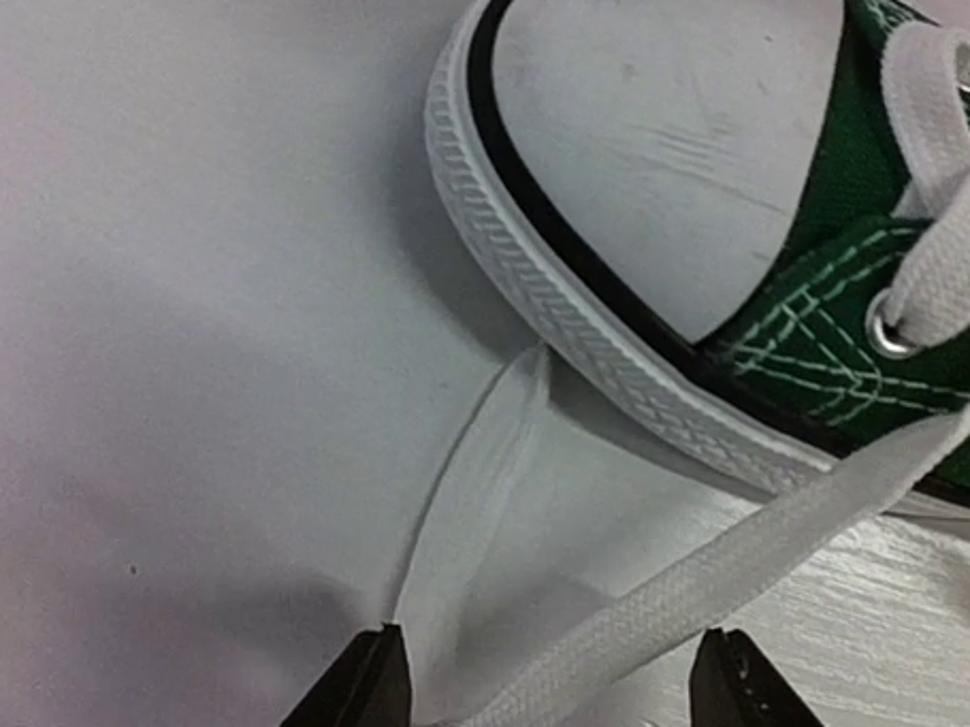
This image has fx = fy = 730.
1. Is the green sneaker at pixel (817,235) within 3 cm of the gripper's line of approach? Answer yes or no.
no
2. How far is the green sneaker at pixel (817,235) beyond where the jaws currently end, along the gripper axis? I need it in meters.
about 0.02 m
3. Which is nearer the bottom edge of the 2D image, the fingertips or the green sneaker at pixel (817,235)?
the fingertips
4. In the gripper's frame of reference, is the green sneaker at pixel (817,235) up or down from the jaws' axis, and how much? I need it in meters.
0.06 m up
